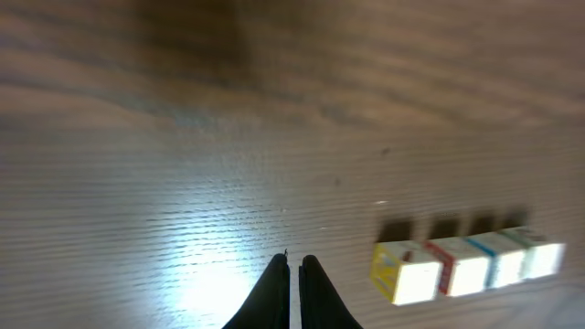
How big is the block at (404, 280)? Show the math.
Actual size ~ 4.4 cm
Opposite edges: (400, 304), (411, 241)
Size in pixels = sqrt((411 - 400)**2 + (304 - 241)**2) = 64 px
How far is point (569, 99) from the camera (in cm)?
23.9
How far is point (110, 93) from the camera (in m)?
0.138
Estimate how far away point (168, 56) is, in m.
0.142
